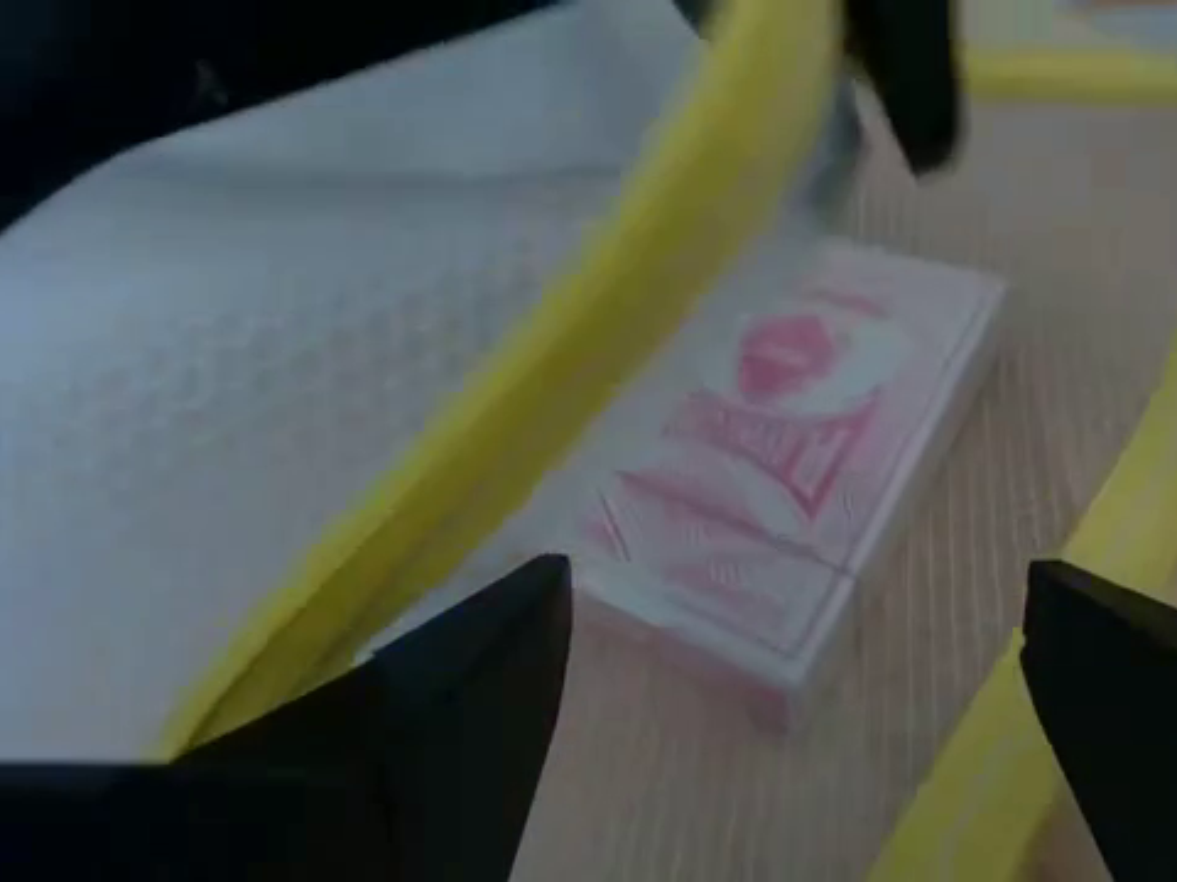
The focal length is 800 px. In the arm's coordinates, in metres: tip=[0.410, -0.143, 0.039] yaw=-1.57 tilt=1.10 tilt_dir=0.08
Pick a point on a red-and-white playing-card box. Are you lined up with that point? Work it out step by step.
Red-and-white playing-card box: at (739, 525)
Spot straight below the gripper: (787, 650)
Error right in the picture ≈ -0.006 m
Error up in the picture ≈ 0.022 m
Picture right, in the arm's axes = (cos(yaw), sin(yaw)) = (cos(-1.57), sin(-1.57)) = (0.001, -1.000)
Picture up, in the arm's axes = (-sin(yaw), cos(yaw)) = (1.000, 0.001)
Move = error right × picture right + error up × picture up = -0.006 × (0.001, -1.000) + 0.022 × (1.000, 0.001) = (0.022, 0.006) m
New position = tip + move = (0.410, -0.143) + (0.022, 0.006) = (0.432, -0.137) m
Distance to move = √(0.022² + 0.006²) = 0.023 m
Lined up (within 0.02 m)? 0.023 ≥ 0.02, so no
